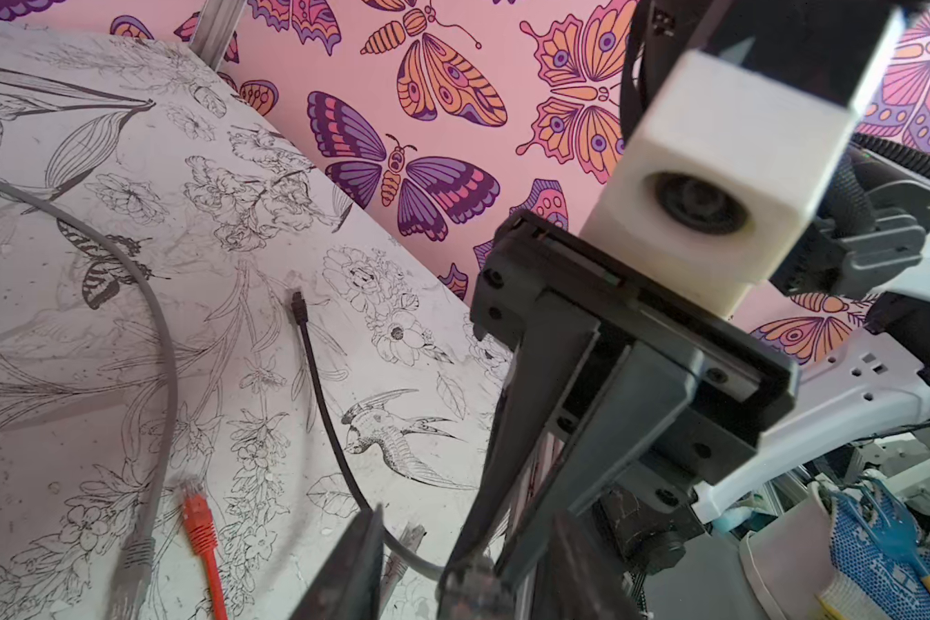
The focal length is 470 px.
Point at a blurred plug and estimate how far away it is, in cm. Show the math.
Location: (475, 590)
Edges: (437, 598), (512, 607)
Apparent span = √((512 - 437)² + (607 - 598)²) = 76 px
True span ≈ 1.8 cm
Depth = focal length · true span / apparent span = 470 · 1.8 / 76 = 11.1 cm
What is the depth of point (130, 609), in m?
0.245
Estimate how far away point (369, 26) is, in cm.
66.9
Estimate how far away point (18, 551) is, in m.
0.233
